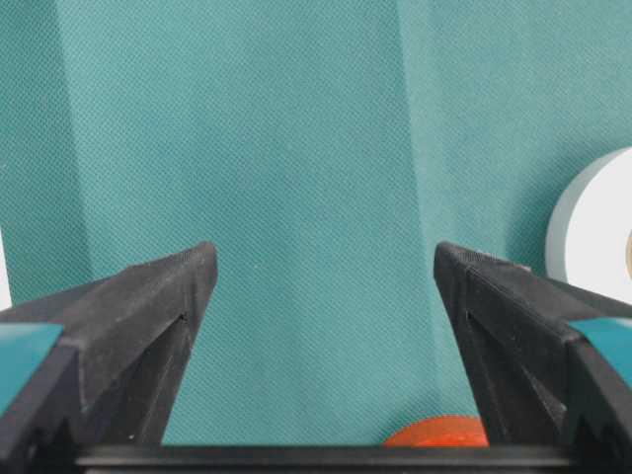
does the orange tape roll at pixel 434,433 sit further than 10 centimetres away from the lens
Yes.
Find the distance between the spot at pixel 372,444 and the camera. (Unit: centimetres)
22.5 centimetres.
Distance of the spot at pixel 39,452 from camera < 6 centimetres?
No.
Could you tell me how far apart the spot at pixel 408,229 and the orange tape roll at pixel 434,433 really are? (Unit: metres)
0.069 metres.
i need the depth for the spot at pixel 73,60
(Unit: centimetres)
21.9 centimetres.
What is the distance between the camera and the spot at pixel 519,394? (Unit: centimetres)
12.7 centimetres.
